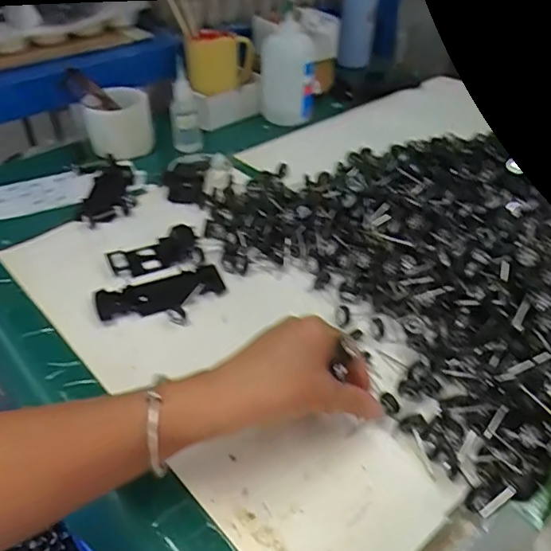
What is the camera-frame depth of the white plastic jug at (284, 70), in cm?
80.3
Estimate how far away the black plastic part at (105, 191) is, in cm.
65.7
